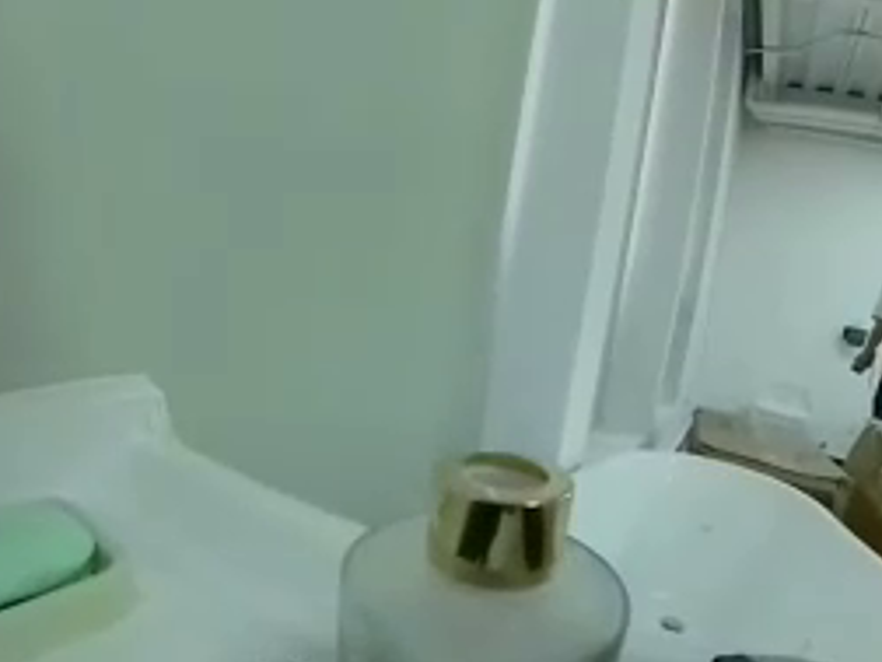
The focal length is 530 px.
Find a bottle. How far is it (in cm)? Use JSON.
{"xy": [481, 632], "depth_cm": 9.6}
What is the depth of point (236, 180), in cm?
45.2
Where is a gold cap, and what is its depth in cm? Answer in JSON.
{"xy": [502, 513], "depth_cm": 9.9}
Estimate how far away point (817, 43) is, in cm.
278.0
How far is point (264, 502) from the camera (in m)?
0.244
